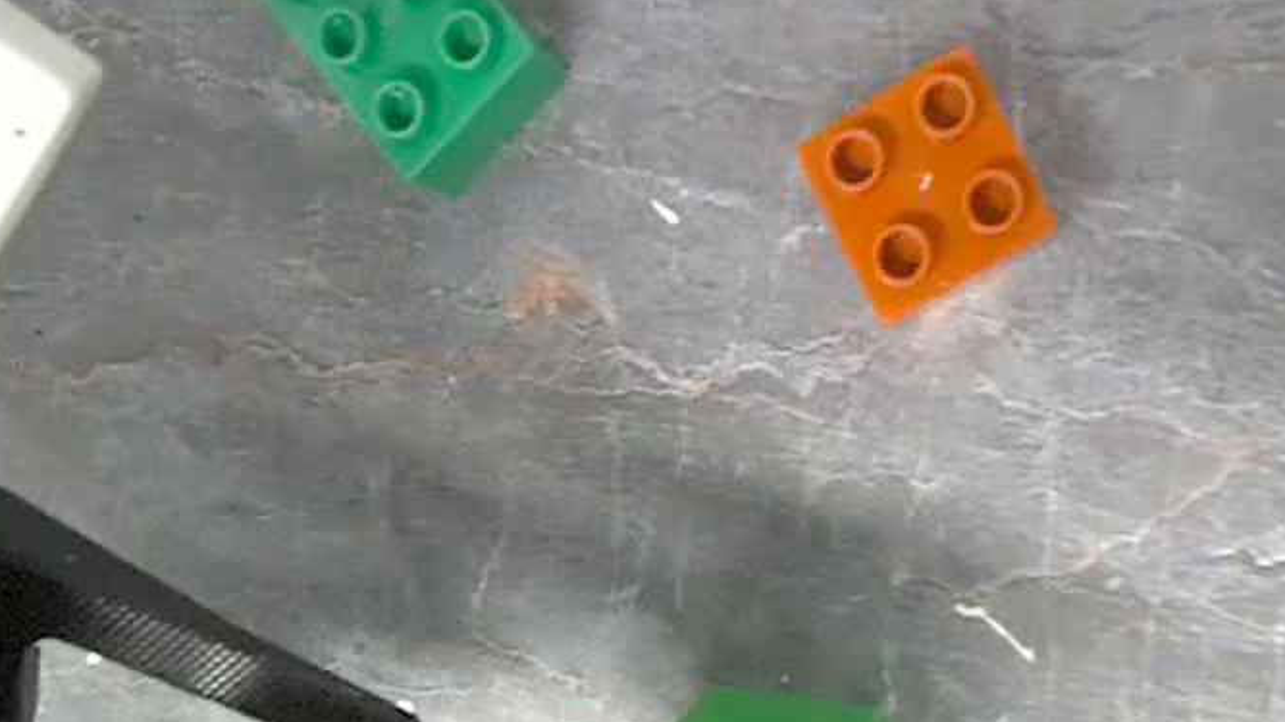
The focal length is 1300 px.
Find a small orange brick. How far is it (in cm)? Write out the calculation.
Pixel: (916, 170)
Edges: (875, 100), (979, 276)
Size in pixels = √((979 - 875)² + (276 - 100)²) = 204 px
Physical size ≈ 3.1 cm
Distance from the camera = focal length · physical size / size in pixels = 1300 · 3.1 / 204 = 19.8 cm
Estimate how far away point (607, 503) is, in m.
0.240
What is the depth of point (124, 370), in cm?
25.8
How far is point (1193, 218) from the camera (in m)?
0.218
